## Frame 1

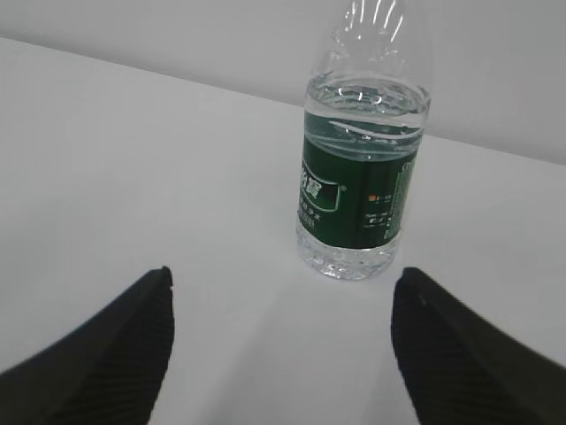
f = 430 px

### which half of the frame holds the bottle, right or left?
right

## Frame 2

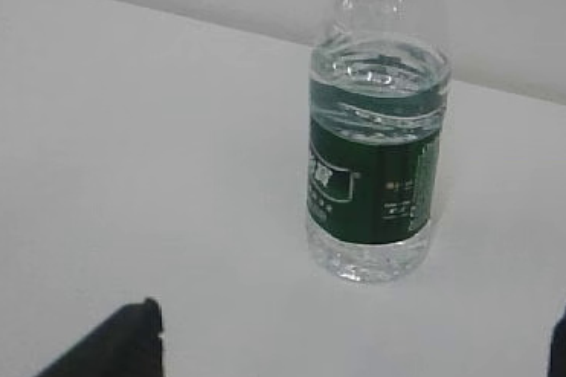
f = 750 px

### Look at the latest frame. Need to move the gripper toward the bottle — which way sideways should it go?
right

